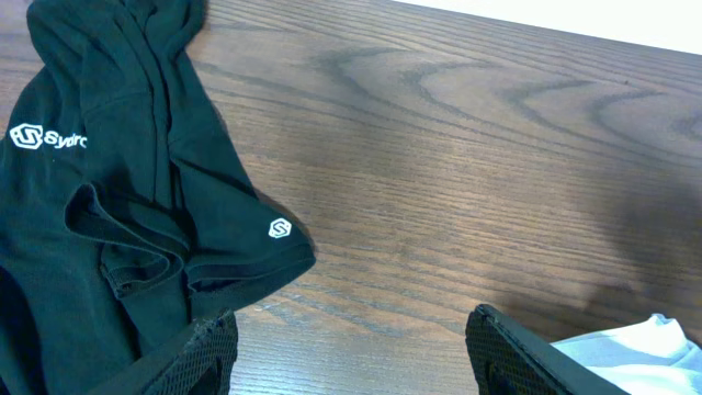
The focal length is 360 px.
What horizontal-and-vertical displacement aligns the gripper with the cloth at (642, 356)? Use millimeters. Right by 253 mm, then down by 188 mm
Does the end effector have to travel left to line up with the black garment at (145, 243)? Answer yes or no. Yes
Say how far the tool tip is from the small white logo at (27, 136). Use millimeters. 348 mm
Tell me how much farther the gripper must advance to line up with the black garment at (145, 243). Use millimeters. 148 mm
